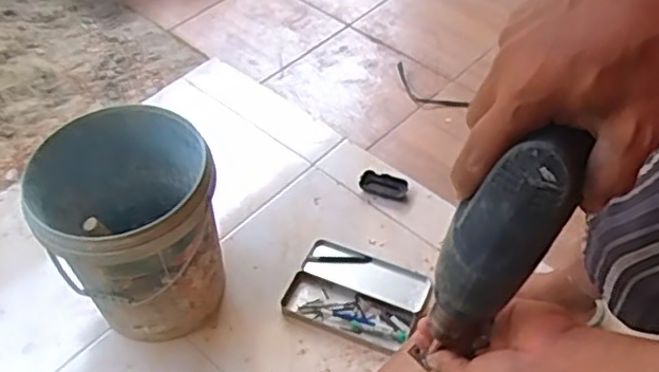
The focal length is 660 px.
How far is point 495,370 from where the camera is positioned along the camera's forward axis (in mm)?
437

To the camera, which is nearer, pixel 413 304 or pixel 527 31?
pixel 527 31

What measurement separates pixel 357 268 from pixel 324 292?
0.089 meters

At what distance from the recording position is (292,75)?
6.126 ft

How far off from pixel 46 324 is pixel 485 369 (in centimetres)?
113.2

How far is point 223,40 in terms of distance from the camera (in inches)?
78.10

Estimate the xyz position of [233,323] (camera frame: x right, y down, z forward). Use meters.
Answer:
(-0.189, 0.272, 1.305)

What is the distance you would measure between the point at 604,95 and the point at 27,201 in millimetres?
994

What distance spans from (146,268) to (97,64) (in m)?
0.974

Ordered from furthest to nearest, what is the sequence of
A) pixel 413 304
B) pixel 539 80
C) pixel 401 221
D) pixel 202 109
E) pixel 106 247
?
pixel 202 109
pixel 401 221
pixel 413 304
pixel 106 247
pixel 539 80

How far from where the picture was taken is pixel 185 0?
82.96 inches

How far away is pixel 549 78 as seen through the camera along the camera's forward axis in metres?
0.329

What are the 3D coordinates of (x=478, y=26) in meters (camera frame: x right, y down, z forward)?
(0.445, -0.474, 1.968)

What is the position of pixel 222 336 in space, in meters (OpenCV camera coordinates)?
(-0.210, 0.294, 1.291)

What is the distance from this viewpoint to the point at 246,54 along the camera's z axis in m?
1.931

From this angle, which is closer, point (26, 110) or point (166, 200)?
point (166, 200)

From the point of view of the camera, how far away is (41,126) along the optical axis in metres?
1.702

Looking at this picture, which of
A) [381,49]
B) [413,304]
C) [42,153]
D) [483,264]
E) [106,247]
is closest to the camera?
[483,264]

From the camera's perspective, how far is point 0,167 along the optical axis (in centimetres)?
163.3

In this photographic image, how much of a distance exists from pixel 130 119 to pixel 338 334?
566 millimetres

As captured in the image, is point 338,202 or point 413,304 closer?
point 413,304

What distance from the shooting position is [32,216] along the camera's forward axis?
3.439 ft

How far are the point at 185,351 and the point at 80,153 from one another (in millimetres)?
424
